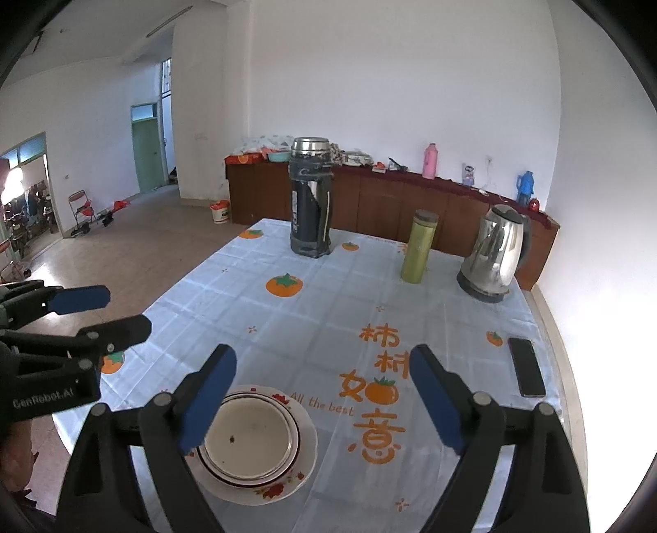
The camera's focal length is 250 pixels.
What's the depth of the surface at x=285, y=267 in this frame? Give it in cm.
68.3 cm
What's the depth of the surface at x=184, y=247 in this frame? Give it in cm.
250.7 cm
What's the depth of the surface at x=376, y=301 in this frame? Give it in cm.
57.4 cm
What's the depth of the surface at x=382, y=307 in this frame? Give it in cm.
55.9 cm
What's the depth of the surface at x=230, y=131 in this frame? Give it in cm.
275.4 cm
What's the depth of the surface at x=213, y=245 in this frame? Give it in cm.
251.4 cm
